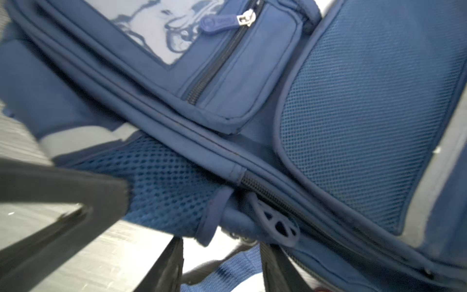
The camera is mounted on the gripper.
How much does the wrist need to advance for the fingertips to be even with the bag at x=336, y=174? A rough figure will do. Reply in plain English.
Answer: Ignoring sideways offset, the bag at x=336, y=174 is ahead of the fingertips along the gripper's axis by 0.02 m.
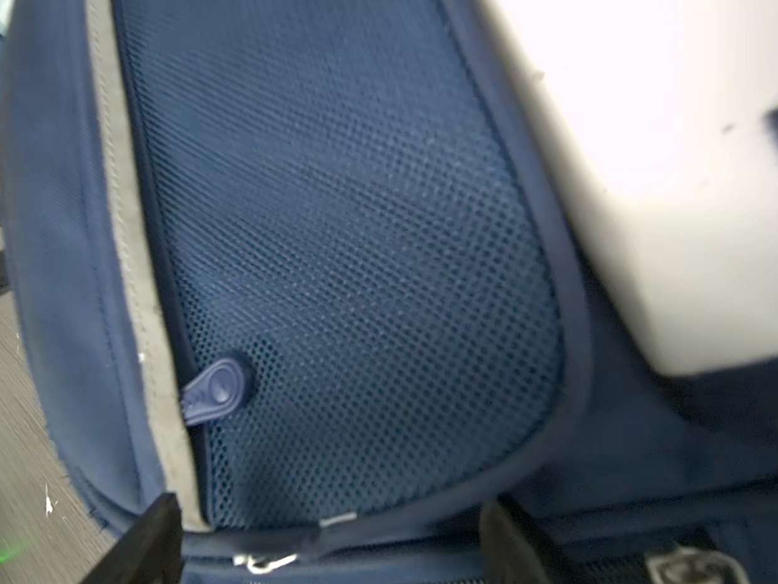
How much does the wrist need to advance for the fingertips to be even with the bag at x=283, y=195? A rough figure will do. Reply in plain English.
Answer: Ignoring sideways offset, the bag at x=283, y=195 is ahead of the fingertips along the gripper's axis by 0.03 m.
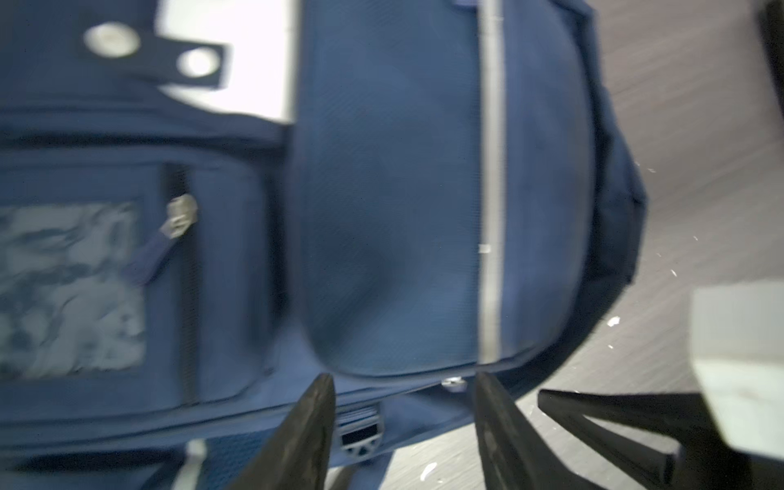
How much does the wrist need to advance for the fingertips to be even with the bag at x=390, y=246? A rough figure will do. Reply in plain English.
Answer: Ignoring sideways offset, the bag at x=390, y=246 is ahead of the fingertips along the gripper's axis by 0.06 m.
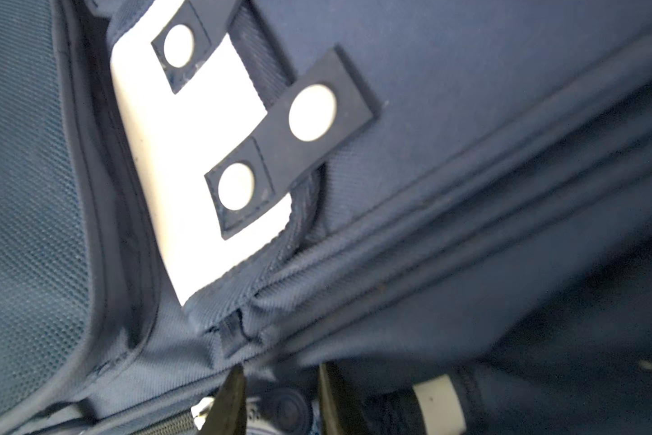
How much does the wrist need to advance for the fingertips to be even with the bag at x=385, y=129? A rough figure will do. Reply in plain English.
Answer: Ignoring sideways offset, the bag at x=385, y=129 is ahead of the fingertips along the gripper's axis by 0.01 m.
